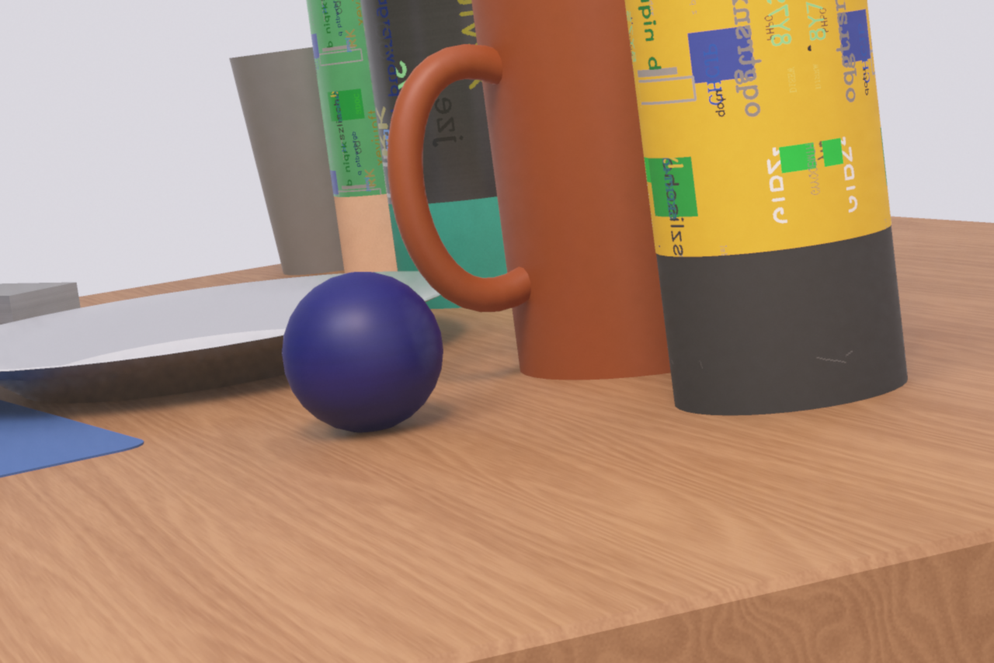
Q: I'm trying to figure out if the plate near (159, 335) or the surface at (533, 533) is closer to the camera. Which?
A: the surface at (533, 533)
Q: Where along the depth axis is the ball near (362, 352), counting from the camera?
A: 586 millimeters
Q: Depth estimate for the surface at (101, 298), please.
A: 1076 millimeters
